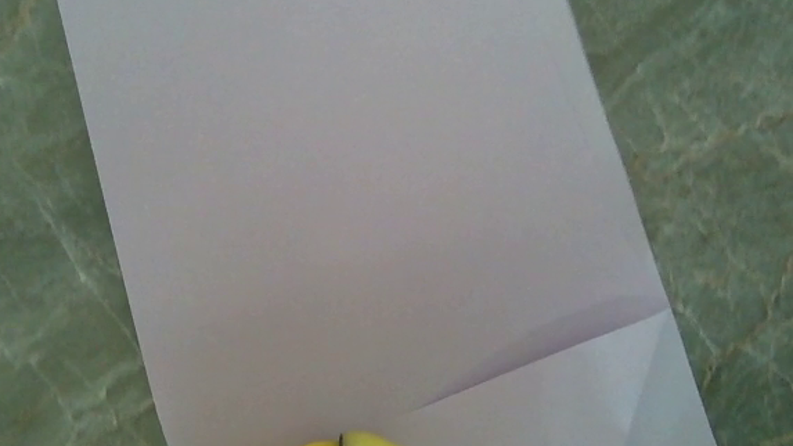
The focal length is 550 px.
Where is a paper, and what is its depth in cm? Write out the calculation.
Location: (350, 207)
Edge pixels: (140, 341), (637, 212)
Apparent span = sqrt((637 - 140)^2 + (341 - 212)^2) = 513 px
Real span ≈ 10.0 cm
Depth = focal length * real span / apparent span = 550 * 10.0 / 513 = 10.7 cm
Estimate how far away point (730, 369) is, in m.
0.107
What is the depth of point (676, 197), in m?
0.113
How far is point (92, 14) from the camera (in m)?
0.105
